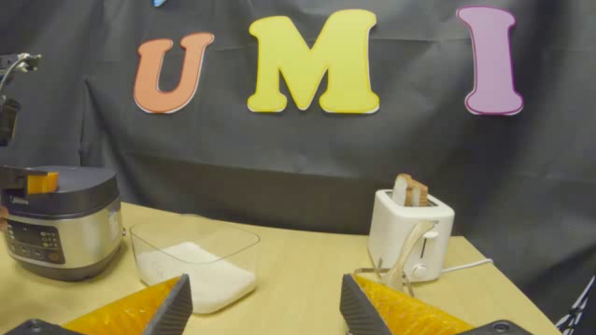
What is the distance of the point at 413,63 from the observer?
2.179ft

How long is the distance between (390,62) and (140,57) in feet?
2.698

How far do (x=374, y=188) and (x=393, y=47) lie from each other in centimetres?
39.7

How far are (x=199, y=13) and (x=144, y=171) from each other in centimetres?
63.7

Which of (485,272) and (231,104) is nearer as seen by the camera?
(485,272)

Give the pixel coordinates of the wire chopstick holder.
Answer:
(375, 270)

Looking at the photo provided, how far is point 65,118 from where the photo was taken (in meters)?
0.899

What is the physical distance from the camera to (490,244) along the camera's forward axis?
681mm

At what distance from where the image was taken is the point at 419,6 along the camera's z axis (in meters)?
0.647

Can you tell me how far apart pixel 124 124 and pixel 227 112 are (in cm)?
41.0

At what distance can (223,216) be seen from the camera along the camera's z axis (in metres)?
0.906

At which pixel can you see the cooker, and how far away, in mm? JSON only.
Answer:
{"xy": [69, 226], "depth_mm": 381}

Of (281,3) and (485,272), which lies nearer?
(485,272)

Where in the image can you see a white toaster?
(411, 230)

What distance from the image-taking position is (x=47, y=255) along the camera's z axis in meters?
0.363

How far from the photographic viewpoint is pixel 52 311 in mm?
302

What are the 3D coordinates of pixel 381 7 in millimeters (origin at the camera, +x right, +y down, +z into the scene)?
(228, -465, 680)

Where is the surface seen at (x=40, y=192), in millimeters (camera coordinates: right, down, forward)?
(-379, 42, 337)

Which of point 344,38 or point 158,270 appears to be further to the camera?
point 344,38

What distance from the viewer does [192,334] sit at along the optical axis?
1.142ft
